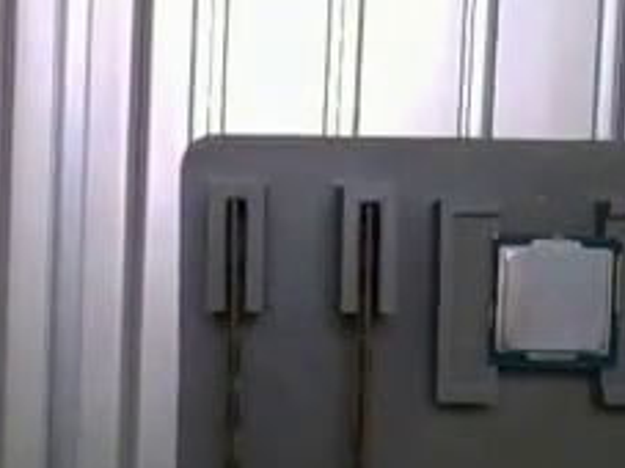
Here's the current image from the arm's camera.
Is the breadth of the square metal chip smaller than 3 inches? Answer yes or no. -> yes
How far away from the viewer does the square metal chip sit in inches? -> 11.9 inches or so.
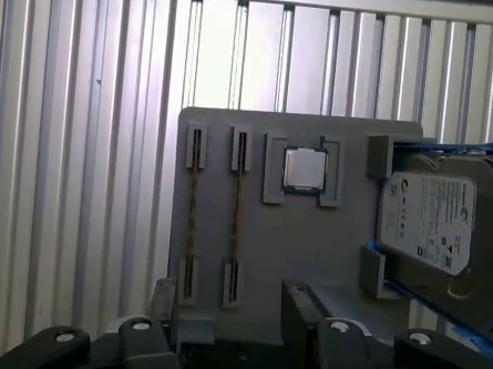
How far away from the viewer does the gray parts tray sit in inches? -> 14.4 inches or so.
